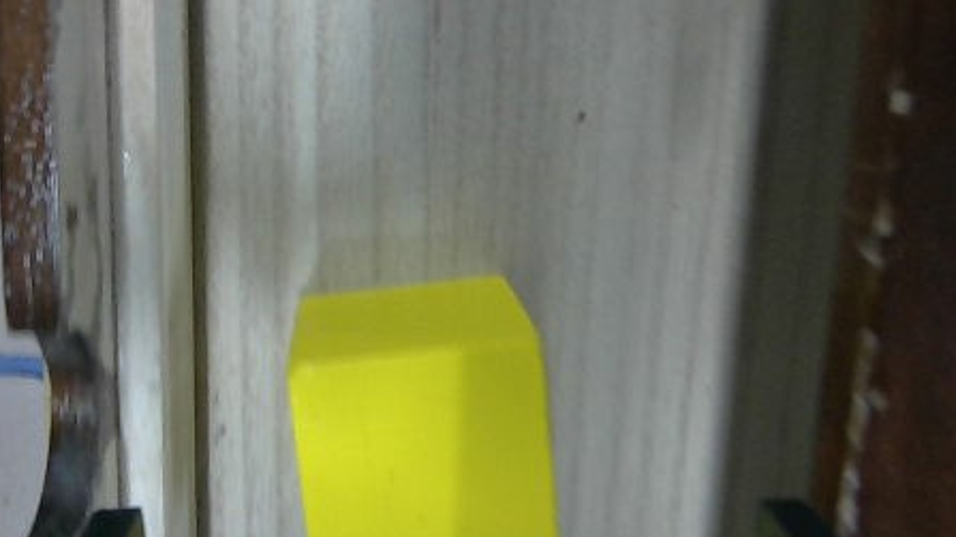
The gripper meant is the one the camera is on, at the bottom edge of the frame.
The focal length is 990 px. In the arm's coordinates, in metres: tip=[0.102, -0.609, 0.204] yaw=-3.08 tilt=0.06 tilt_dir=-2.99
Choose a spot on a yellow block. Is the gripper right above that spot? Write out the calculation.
Yellow block: at (413, 381)
Where the gripper would land: (421, 454)
Offset right in the image: about -0.001 m
Offset up in the image: about 0.014 m
Image right, in the arm's axes = (cos(yaw), sin(yaw)) = (cos(-3.08), sin(-3.08)) = (-0.998, -0.062)
Image up, in the arm's axes = (-sin(yaw), cos(yaw)) = (0.062, -0.998)
Move = offset right * image right + offset up * image up = -0.001 * (-0.998, -0.062) + 0.014 * (0.062, -0.998) = (0.002, -0.014) m
Target = tip + move = (0.102, -0.609) + (0.002, -0.014) = (0.104, -0.623) m
Distance to move = sqrt(0.002^2 + (-0.014)^2) = 0.014 m
Lined up (within 0.02 m)? 0.014 < 0.02, so yes
